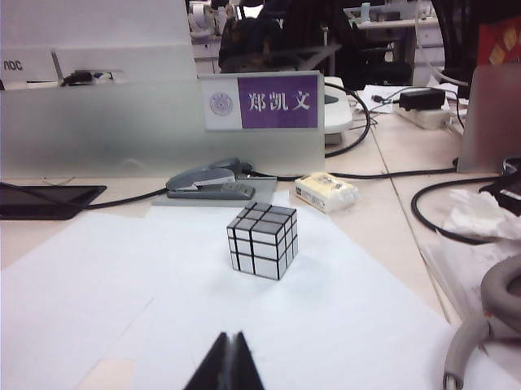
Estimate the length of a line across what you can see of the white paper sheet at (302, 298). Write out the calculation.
True size ≈ 25.5 cm
Endpoints: (158, 298), (416, 298)
Size in pixels = 416 - 158 = 258 px
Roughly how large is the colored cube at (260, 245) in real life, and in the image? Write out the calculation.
True size ≈ 7.7 cm
Endpoints: (255, 274), (269, 205)
Size in pixels = √((269 - 255)² + (274 - 205)²) = 70 px
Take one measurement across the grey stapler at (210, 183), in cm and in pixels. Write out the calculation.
True size ≈ 5.2 cm
Endpoints: (210, 164), (210, 198)
Size in pixels = 198 - 164 = 34 px
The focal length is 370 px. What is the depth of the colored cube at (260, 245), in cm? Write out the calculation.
Depth = focal length · true size / size in pixels = 370 · 7.7 / 70 = 40.7 cm
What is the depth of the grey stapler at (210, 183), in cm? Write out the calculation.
Depth = focal length · true size / size in pixels = 370 · 5.2 / 34 = 56.6 cm
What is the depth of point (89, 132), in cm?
65.2
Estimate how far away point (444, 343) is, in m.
0.306
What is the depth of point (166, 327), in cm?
34.6
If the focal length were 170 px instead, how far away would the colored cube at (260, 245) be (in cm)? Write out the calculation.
Depth = focal length · true size / size in pixels = 170 · 7.7 / 70 = 18.7 cm
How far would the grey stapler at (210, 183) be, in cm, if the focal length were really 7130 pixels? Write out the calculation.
Depth = focal length · true size / size in pixels = 7130 · 5.2 / 34 = 1090.5 cm
